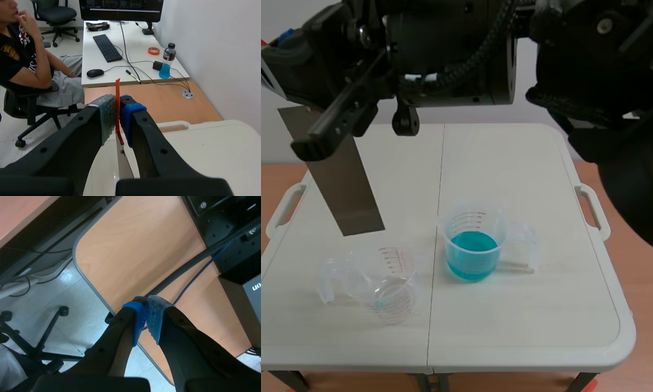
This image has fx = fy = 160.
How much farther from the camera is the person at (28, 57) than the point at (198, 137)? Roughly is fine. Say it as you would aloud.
Forty-six centimetres
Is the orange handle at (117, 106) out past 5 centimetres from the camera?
Yes
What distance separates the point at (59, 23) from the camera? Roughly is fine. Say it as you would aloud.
Two hundred forty-six centimetres
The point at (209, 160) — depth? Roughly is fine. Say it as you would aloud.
Forty-three centimetres
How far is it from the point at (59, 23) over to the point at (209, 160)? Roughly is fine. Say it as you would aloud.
Two hundred seventy-six centimetres
